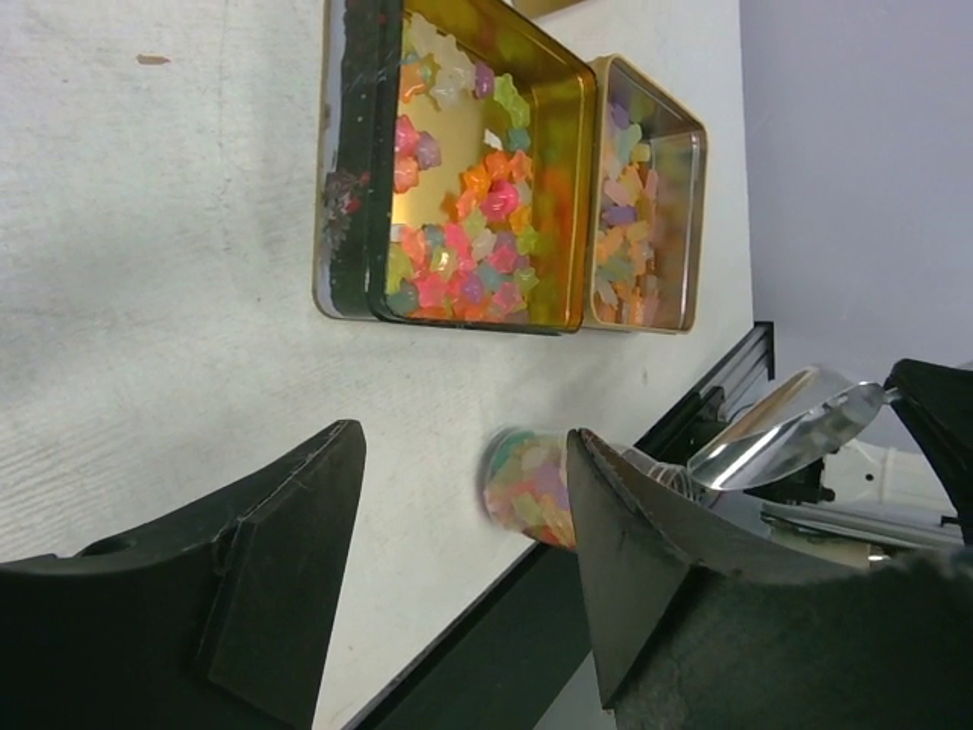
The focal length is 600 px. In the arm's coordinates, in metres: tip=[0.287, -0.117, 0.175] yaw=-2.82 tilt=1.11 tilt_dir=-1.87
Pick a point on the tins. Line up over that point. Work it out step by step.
Tins: pixel (566, 168)
Going straight down, the gripper lands at: (186, 391)
Error right in the image: about 0.235 m
Error up in the image: about 0.136 m
Image right, in the arm's axes = (cos(yaw), sin(yaw)) = (cos(-2.82), sin(-2.82)) = (-0.949, -0.316)
Image up, in the arm's axes = (-sin(yaw), cos(yaw)) = (0.316, -0.949)
Move = error right * image right + error up * image up = 0.235 * (-0.949, -0.316) + 0.136 * (0.316, -0.949) = (-0.180, -0.203) m
New position = tip + move = (0.287, -0.117) + (-0.180, -0.203) = (0.107, -0.320) m
Length of the move = sqrt((-0.180)^2 + (-0.203)^2) = 0.271 m
Lined up before the move (within 0.02 m)? 0.271 >= 0.02, so no
